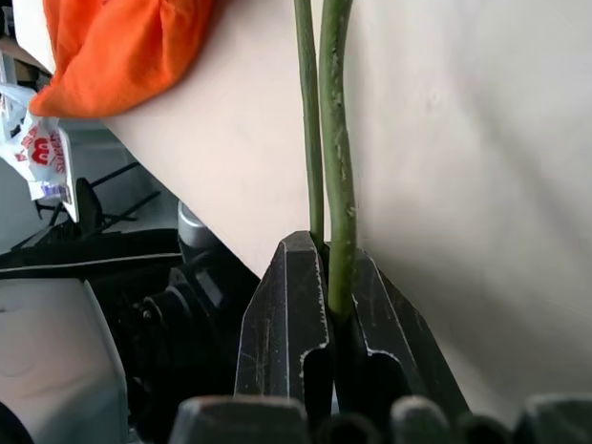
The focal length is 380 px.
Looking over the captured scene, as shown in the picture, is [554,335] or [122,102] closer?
[554,335]

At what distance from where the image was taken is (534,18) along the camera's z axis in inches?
2.75

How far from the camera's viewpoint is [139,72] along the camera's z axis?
182 millimetres

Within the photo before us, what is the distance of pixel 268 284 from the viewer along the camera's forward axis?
7.1 cm

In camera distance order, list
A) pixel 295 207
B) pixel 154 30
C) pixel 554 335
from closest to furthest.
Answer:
pixel 554 335
pixel 295 207
pixel 154 30

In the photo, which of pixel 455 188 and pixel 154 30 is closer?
pixel 455 188

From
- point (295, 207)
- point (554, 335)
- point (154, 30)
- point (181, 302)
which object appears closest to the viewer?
point (554, 335)

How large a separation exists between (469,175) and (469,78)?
20mm

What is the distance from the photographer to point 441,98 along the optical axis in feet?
0.271

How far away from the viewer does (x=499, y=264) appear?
79 mm

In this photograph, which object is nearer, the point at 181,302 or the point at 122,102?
the point at 122,102

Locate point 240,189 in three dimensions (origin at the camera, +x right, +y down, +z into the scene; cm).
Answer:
(-2.1, -1.2, 14.0)

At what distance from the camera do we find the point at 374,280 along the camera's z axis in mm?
74

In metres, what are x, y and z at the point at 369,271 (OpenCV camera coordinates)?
(0.015, 0.010, 0.076)

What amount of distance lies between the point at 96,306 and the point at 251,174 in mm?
244

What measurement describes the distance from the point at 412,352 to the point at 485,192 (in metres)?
0.039

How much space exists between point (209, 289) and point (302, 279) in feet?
1.000

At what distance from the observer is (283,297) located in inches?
2.60

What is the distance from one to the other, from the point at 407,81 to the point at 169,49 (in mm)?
112

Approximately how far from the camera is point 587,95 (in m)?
0.067

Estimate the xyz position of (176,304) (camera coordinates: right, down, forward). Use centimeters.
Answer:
(-11.1, 7.6, 35.0)

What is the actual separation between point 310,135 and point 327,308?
0.051m

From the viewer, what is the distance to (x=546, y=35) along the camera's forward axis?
0.069m
